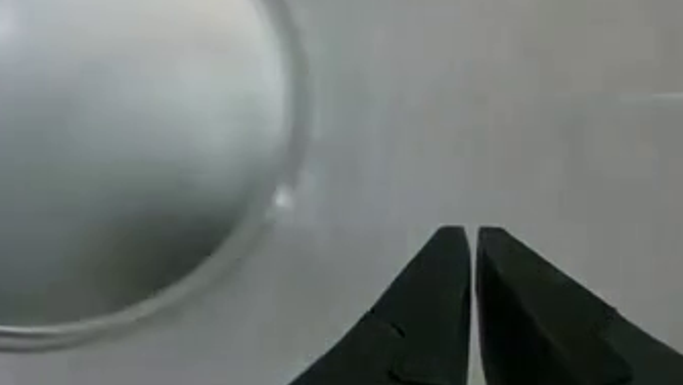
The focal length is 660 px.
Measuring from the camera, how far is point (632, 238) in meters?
0.21

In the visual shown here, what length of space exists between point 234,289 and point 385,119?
2.54 inches

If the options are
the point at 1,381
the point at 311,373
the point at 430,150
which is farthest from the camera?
the point at 430,150

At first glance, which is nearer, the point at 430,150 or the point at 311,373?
the point at 311,373

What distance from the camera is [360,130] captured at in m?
0.20

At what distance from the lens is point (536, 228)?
206 mm

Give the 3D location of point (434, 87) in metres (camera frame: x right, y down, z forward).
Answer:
(0.029, -0.032, 0.201)

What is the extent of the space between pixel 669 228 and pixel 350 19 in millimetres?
128

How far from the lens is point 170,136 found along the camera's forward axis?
0.18 meters

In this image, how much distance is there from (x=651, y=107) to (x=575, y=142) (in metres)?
0.03

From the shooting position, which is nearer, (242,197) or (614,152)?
(242,197)

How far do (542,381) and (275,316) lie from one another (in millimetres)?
126

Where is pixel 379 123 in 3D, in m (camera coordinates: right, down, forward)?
(0.012, -0.021, 0.197)

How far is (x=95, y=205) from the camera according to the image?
180 millimetres

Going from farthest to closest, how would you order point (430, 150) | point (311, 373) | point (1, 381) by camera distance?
point (430, 150) > point (1, 381) > point (311, 373)

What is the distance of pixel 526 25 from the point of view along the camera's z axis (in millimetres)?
208

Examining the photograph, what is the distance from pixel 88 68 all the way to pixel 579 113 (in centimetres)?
14.8

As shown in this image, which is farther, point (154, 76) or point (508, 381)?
point (154, 76)

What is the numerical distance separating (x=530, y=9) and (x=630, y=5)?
0.04m

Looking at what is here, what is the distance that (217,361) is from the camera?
18.5cm

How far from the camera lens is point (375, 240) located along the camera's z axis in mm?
195

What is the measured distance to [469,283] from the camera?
8.4cm

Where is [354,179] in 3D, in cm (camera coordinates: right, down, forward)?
(0.4, -0.4, 19.5)
